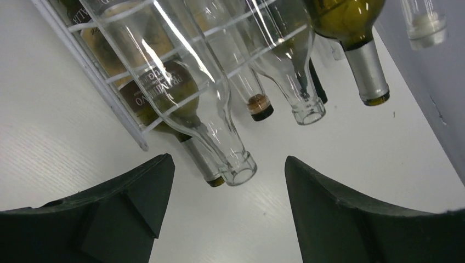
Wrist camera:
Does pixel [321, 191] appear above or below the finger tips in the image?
Below
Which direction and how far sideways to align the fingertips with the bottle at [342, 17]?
4.0 inches to the right
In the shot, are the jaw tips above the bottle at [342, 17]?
No
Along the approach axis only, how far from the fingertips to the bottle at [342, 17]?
Roughly 5.6 inches
